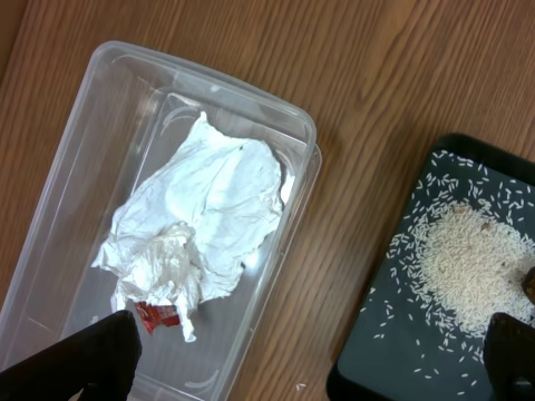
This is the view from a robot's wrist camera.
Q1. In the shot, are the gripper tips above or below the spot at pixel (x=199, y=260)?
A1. Below

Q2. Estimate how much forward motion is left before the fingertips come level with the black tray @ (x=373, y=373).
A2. 186 mm

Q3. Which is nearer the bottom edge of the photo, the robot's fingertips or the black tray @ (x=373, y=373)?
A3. The black tray @ (x=373, y=373)

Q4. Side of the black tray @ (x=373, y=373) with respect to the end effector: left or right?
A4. Right

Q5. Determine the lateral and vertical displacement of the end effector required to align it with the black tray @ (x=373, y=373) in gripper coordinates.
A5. Right 63 mm, down 240 mm

